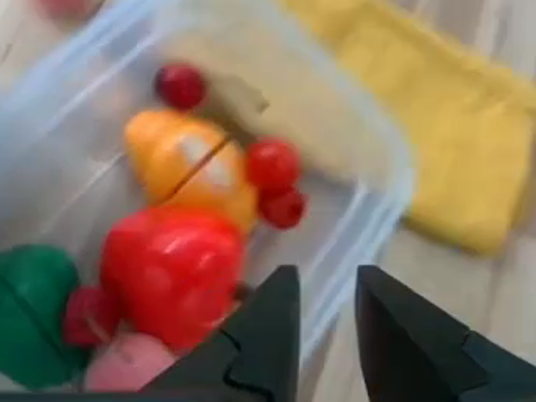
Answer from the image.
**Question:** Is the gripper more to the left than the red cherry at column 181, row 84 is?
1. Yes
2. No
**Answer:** 2.

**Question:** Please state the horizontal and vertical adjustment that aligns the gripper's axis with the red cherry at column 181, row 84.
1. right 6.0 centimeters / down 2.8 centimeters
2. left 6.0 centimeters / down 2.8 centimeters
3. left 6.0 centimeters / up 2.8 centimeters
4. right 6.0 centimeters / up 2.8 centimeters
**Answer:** 3.

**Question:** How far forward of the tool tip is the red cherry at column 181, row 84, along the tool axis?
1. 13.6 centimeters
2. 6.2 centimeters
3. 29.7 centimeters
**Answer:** 1.

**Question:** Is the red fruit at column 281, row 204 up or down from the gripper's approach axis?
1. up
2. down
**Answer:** 2.

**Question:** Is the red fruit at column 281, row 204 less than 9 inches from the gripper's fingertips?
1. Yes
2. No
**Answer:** 1.

